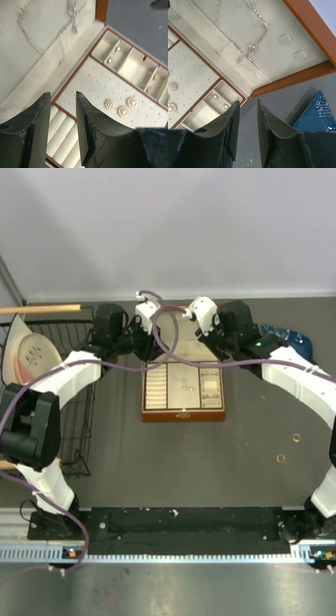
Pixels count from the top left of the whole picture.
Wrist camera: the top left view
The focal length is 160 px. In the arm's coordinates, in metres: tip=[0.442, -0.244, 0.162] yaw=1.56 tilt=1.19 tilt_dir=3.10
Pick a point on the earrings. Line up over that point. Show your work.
Earrings: pixel (122, 108)
Where the gripper would land: (59, 107)
Offset right in the image ≈ 0.091 m
Offset up in the image ≈ 0.001 m
Image right, in the arm's axes = (cos(yaw), sin(yaw)) = (cos(1.56), sin(1.56)) = (0.011, 1.000)
Image up, in the arm's axes = (-sin(yaw), cos(yaw)) = (-1.000, 0.011)
Move = offset right × image right + offset up × image up = 0.091 × (0.011, 1.000) + 0.001 × (-1.000, 0.011) = (0.000, 0.091) m
Goal = tip + move = (0.442, -0.244) + (0.000, 0.091) = (0.442, -0.153) m
Length of the move = √(0.000² + 0.091²) = 0.091 m
Lined up before moving (within 0.02 m)? 0.091 ≥ 0.02, so no
